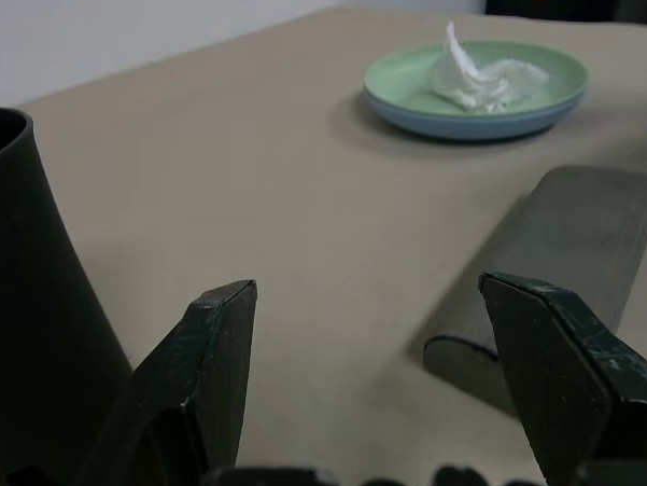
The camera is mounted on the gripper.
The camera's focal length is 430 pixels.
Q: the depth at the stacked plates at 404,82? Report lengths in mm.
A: 427 mm
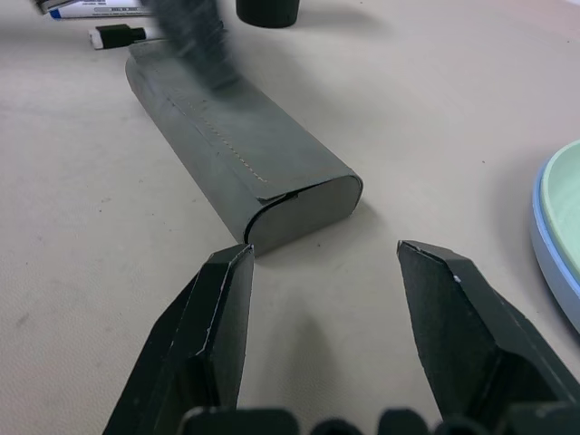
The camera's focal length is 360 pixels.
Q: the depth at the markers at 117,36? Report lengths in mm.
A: 232 mm
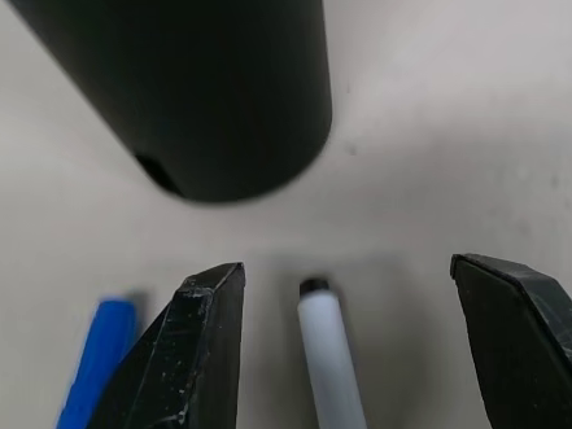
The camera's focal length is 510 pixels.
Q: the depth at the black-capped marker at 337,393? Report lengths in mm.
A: 107 mm
